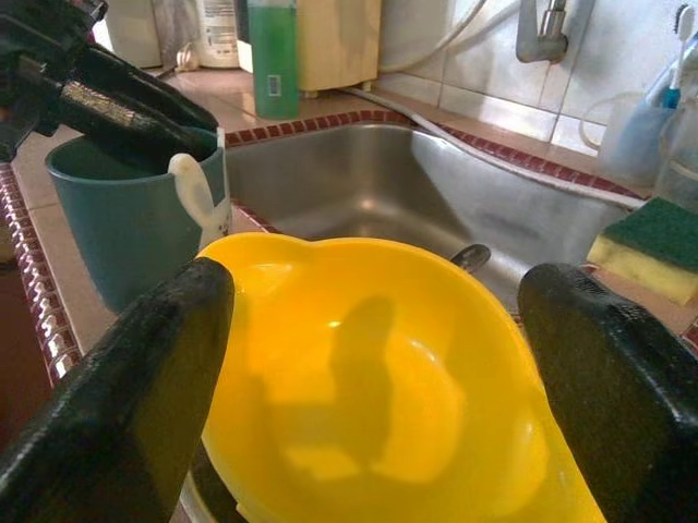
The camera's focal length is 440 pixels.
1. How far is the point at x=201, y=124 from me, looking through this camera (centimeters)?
About 25.2 cm from the camera.
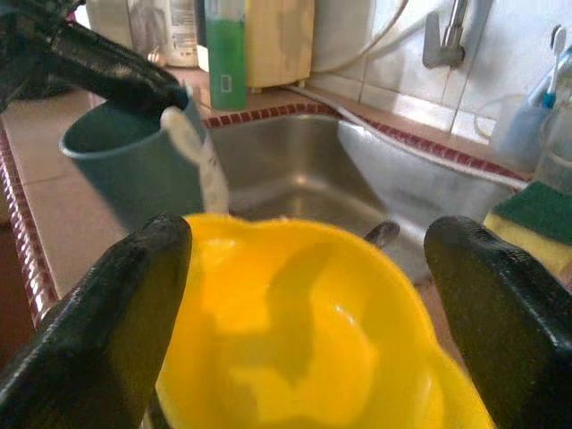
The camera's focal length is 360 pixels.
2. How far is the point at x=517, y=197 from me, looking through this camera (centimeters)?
About 34.1 cm from the camera.
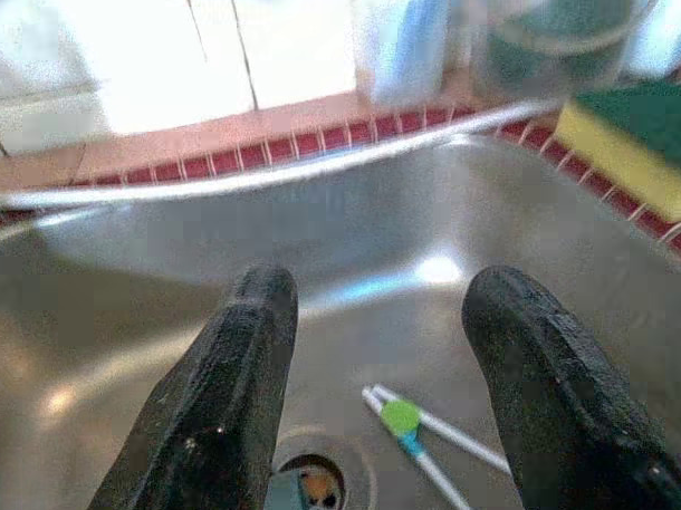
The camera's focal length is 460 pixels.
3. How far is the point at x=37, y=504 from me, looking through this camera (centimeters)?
About 29.5 cm from the camera.
